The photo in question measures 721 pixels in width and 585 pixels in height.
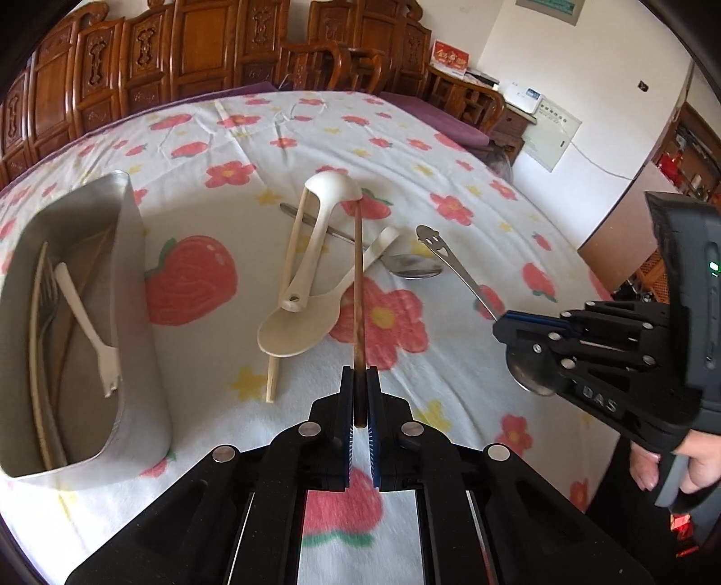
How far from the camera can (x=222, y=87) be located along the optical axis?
745 millimetres

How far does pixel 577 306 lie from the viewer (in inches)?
10.04

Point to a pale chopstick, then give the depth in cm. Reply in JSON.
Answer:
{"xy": [271, 381], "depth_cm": 13.8}

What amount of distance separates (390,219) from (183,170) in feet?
0.76

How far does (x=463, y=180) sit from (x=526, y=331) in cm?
27.8

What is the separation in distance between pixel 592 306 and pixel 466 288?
107 mm

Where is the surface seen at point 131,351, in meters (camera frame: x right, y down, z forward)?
(-0.102, 0.020, 0.092)

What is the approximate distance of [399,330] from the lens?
17.9 cm

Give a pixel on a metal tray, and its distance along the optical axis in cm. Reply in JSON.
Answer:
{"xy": [134, 288], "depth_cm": 12.3}

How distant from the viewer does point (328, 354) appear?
0.521 feet

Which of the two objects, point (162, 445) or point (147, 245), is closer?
point (162, 445)

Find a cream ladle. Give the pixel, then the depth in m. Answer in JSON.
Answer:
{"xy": [331, 190], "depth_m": 0.217}

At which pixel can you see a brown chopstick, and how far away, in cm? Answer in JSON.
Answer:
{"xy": [356, 288], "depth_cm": 16.1}

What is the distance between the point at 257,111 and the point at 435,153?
0.30 m

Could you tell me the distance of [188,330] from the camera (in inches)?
5.68

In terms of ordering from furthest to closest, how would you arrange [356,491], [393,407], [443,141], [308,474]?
1. [443,141]
2. [356,491]
3. [393,407]
4. [308,474]

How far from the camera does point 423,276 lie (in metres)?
0.21

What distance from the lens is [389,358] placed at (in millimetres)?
166

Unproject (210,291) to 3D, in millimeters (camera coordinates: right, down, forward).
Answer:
(-98, -10, 163)

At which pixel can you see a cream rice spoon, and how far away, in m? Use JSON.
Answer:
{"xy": [298, 331], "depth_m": 0.143}

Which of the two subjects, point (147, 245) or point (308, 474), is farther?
point (147, 245)

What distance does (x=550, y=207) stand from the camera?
4.442ft
